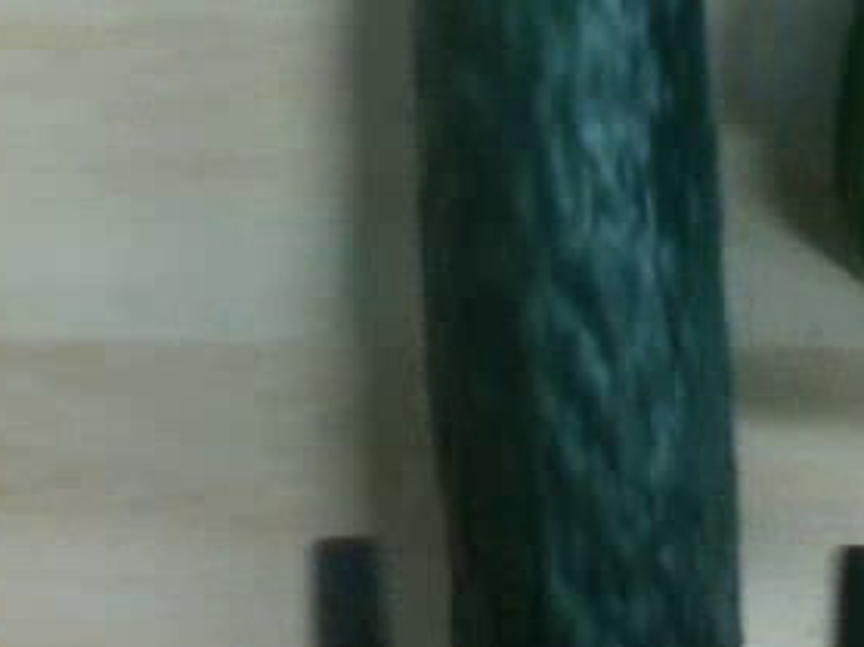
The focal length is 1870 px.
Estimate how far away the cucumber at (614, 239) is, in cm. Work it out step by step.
Real size: about 3.3 cm
Edge pixels: (423, 248), (720, 235)
Size in the image = sqrt((720 - 423)^2 + (248 - 235)^2) = 297 px
Depth = focal length * real size / size in the image = 1870 * 3.3 / 297 = 20.8 cm
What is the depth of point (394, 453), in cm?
25.3
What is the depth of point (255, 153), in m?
0.27
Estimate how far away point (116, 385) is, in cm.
25.8
